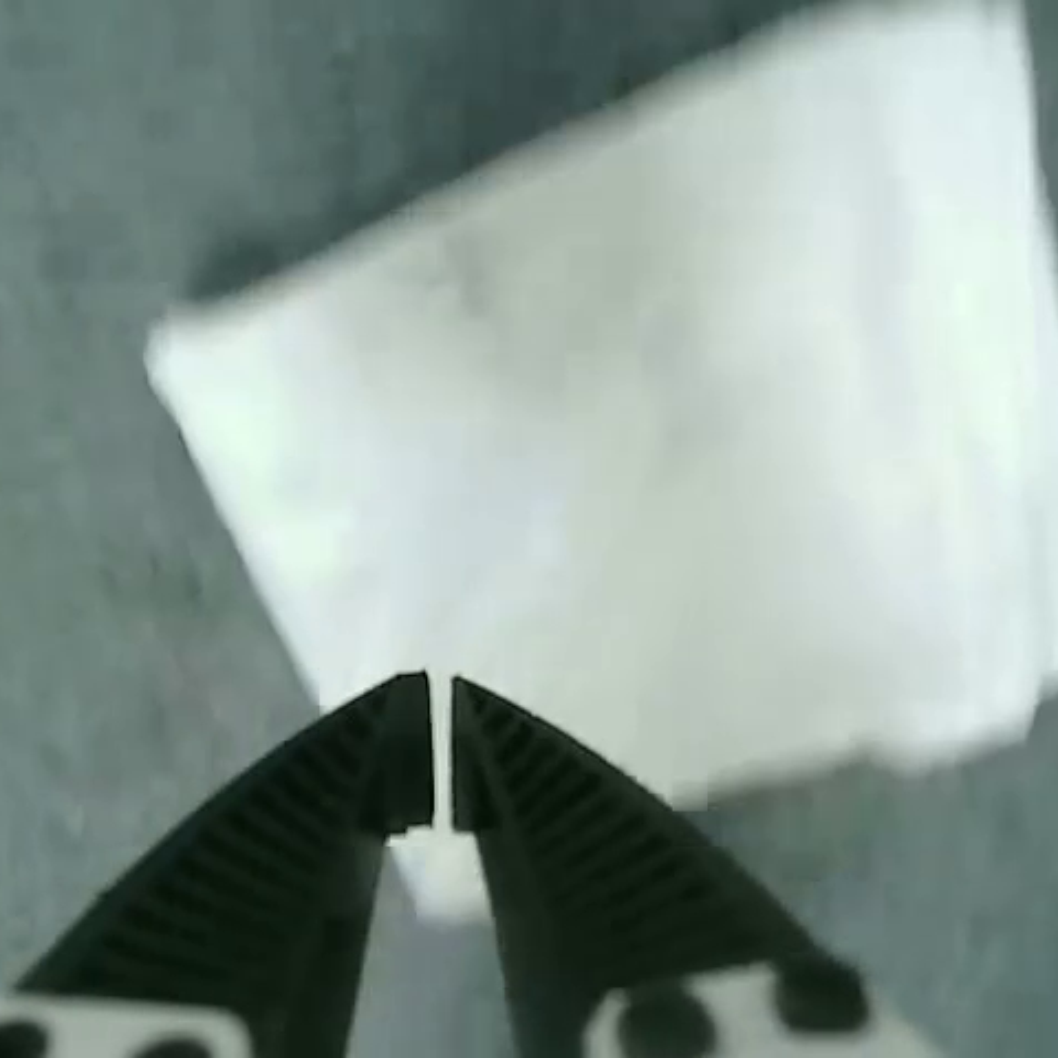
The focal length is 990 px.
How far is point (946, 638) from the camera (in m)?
0.23
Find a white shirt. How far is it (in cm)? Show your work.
Location: (673, 441)
Endpoints: (575, 125), (685, 802)
Span in pixels = √((685 - 575)² + (802 - 125)²) = 686 px
True span ≈ 15.4 cm
Distance from the camera = focal length × true span / span in pixels = 990 × 15.4 / 686 = 22.2 cm
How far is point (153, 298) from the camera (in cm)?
21.3
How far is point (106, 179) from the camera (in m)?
0.21
